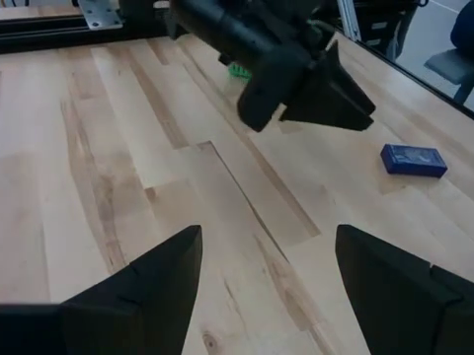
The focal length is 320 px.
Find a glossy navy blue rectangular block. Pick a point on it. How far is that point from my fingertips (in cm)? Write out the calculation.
Where the fingertips would meet: pixel (272, 236), depth ≈ 11.0 cm
Glossy navy blue rectangular block: pixel (410, 161), depth ≈ 34.4 cm
Ahead = object depth − fingertip depth = 34.4 − 11.0 = 23.4 cm
Right of the fingertips ≈ 17.1 cm
Down from the fingertips ≈ -4.0 cm
Straight-line distance = √(ahead² + right² + down²) = √(23.4² + 17.1² + (-4.0)²) = 29.3 cm
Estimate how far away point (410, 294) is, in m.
0.067
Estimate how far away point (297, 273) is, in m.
0.260
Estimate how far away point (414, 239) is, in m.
0.294
